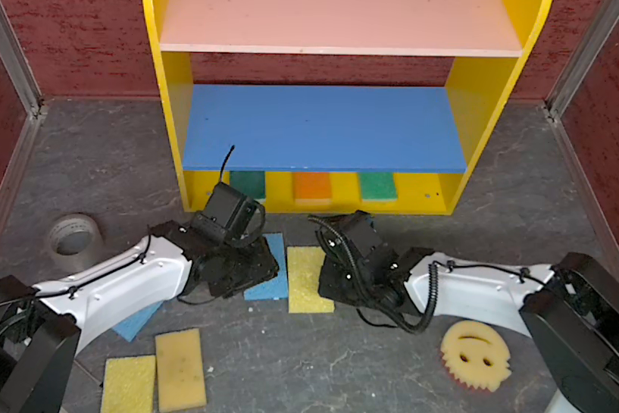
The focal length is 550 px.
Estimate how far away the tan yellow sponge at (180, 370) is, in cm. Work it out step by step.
Opposite edges: (176, 331), (184, 408)
Actual size ≈ 11.4 cm
Apparent size = √((184 - 176)² + (408 - 331)²) = 77 px
Depth = focal length × actual size / apparent size = 550 × 11.4 / 77 = 81.4 cm
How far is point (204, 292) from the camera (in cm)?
81.8
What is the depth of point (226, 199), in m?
0.712
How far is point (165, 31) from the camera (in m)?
0.752
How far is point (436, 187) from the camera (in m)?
1.077
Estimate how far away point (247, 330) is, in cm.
90.6
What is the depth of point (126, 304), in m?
0.550
